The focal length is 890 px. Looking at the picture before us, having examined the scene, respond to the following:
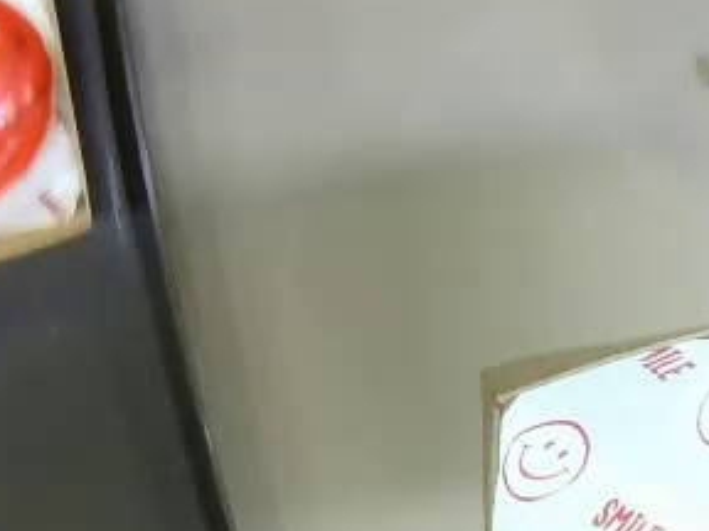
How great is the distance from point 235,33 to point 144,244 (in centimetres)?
10.0

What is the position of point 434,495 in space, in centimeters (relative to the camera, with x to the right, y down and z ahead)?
(3.8, 11.1, 42.2)

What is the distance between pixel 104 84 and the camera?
1.239 feet

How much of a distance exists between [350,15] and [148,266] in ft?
0.461

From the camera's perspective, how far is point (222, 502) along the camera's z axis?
1.342ft

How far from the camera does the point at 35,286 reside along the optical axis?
39.1 centimetres

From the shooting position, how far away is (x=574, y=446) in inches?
6.06

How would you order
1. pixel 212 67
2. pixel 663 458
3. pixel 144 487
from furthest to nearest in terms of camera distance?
pixel 144 487 → pixel 212 67 → pixel 663 458

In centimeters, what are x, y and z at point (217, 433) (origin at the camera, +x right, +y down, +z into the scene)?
(-6.5, 7.8, 41.2)

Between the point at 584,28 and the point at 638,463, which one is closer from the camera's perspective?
the point at 638,463

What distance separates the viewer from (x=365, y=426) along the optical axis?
0.414 m

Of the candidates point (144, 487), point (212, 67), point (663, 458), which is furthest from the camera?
point (144, 487)

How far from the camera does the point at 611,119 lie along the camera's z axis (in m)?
0.391

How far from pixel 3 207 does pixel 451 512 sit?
0.834 feet

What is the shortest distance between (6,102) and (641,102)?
0.905 ft

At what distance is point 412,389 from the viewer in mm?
411

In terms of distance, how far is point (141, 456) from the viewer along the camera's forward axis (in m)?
0.408

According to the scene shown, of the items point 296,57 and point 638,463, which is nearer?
point 638,463

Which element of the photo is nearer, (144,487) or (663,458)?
(663,458)

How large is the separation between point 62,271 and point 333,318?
12.5cm

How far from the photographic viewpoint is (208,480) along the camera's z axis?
0.412 meters

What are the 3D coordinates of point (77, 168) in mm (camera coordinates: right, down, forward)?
(-118, -42, 367)

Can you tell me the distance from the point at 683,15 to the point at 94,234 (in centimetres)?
28.4
